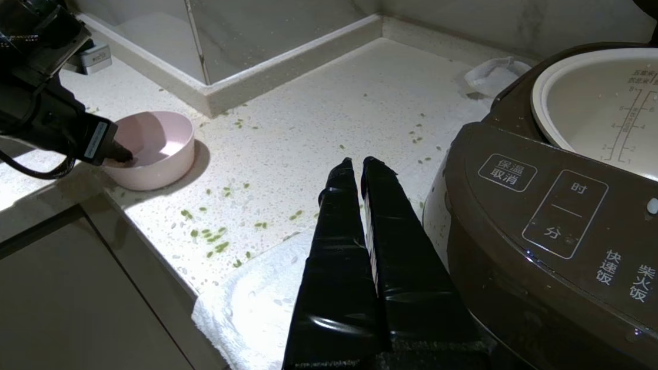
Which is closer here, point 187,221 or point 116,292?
point 187,221

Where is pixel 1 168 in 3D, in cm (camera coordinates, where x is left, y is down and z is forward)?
(42.8, -2.1, 49.6)

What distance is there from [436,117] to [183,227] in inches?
15.01

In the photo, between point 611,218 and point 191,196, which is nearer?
point 611,218

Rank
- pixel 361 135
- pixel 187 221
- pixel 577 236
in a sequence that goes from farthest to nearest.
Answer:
1. pixel 361 135
2. pixel 187 221
3. pixel 577 236

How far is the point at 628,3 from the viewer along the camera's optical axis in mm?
508

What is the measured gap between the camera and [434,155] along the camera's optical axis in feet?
1.613

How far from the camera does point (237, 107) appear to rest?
597 millimetres

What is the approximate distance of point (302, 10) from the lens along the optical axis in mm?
629

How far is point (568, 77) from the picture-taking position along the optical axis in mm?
316

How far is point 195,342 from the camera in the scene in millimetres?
853

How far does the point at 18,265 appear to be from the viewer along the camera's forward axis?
1.617 feet

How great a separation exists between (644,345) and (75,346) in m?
0.760

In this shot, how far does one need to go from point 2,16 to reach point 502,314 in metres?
0.410

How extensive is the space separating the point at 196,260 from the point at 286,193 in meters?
0.127

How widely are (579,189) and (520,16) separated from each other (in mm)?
561

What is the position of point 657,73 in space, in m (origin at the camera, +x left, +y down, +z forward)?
(-0.282, -0.096, 0.321)

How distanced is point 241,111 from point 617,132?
0.476 meters

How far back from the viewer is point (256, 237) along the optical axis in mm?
403

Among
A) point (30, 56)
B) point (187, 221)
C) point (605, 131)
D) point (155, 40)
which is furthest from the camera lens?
point (155, 40)

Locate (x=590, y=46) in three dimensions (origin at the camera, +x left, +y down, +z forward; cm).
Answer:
(-24.3, -12.9, 34.8)

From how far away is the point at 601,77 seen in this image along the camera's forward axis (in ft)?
1.074

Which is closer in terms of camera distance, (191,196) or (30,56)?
(30,56)
